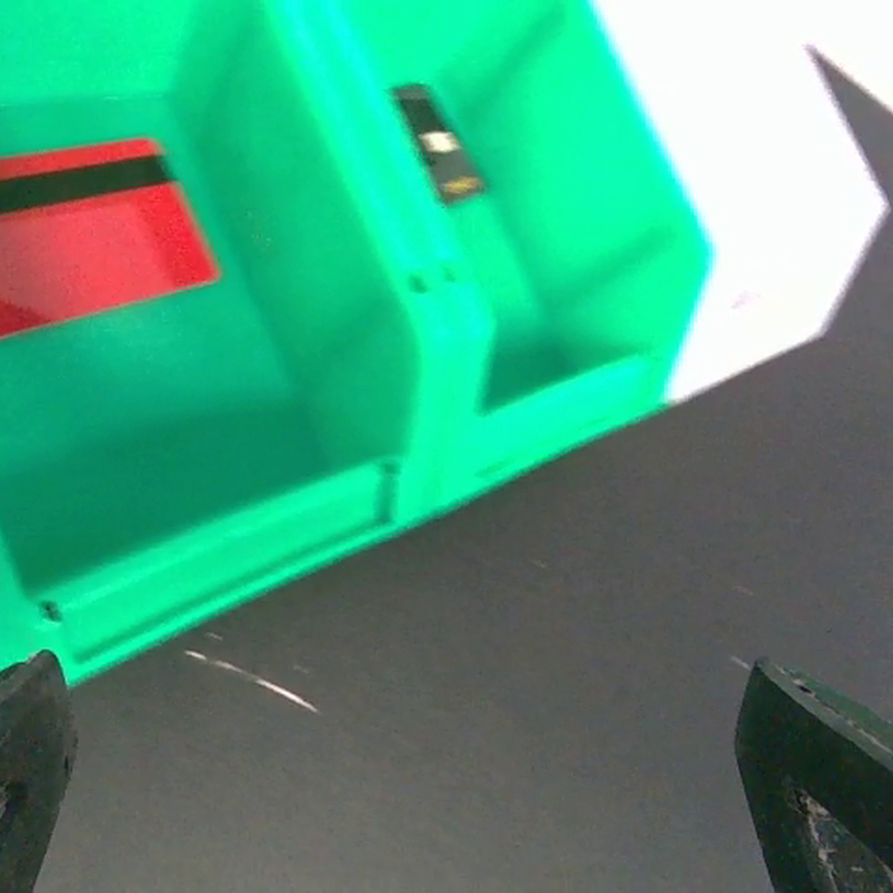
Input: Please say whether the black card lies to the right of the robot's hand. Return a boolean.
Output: True
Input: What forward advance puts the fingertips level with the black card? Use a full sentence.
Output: Along the gripper's pointing direction, the black card lies ahead of the fingertips by 24.7 cm.
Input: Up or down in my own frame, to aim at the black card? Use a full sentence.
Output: In the wrist camera image, pointing straight at the black card requires the gripper to move up.
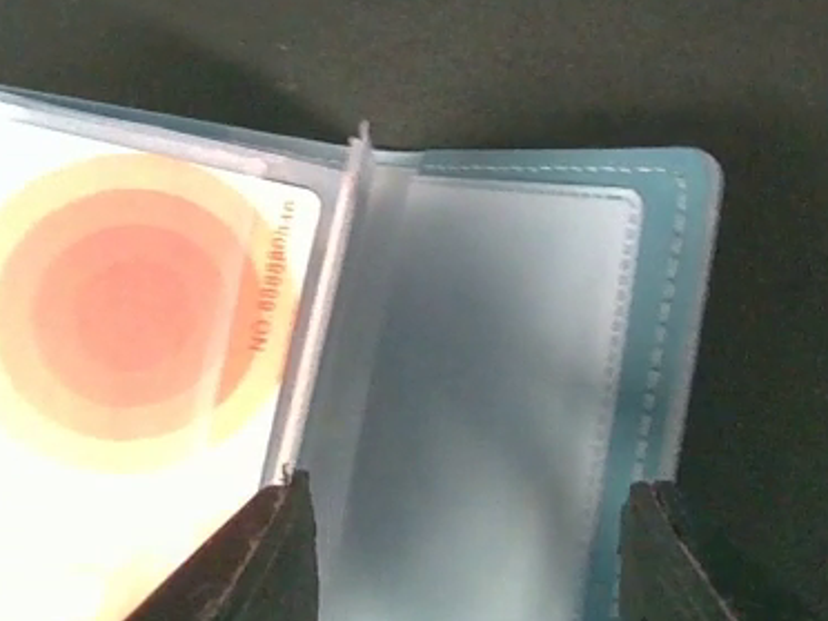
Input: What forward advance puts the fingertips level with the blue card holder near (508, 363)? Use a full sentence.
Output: Along the gripper's pointing direction, the blue card holder near (508, 363) lies ahead of the fingertips by 2.7 cm.
